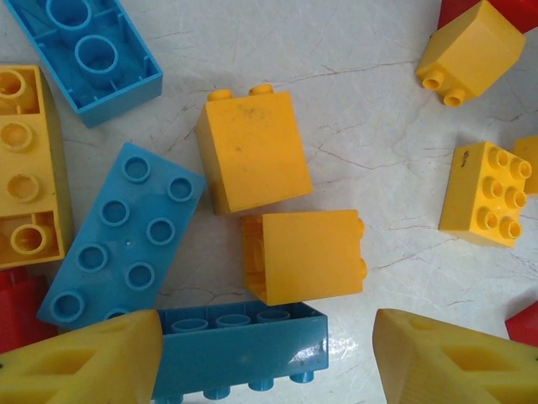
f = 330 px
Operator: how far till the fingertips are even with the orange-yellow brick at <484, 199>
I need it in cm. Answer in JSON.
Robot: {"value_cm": 7.9}
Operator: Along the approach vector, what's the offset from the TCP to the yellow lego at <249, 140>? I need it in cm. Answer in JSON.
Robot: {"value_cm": 4.4}
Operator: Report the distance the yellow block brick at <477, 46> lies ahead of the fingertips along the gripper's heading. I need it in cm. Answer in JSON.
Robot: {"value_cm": 10.6}
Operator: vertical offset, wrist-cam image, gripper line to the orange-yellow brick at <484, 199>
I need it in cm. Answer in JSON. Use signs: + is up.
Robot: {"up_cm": 0.2}
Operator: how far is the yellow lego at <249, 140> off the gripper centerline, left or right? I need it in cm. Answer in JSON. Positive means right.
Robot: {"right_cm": -0.6}
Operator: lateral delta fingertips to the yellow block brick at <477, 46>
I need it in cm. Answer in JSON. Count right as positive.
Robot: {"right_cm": 10.2}
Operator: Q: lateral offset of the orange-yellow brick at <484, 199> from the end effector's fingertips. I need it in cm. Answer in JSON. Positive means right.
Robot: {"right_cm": 10.9}
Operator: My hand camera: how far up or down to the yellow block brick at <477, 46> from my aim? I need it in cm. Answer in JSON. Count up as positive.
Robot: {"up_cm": 7.1}
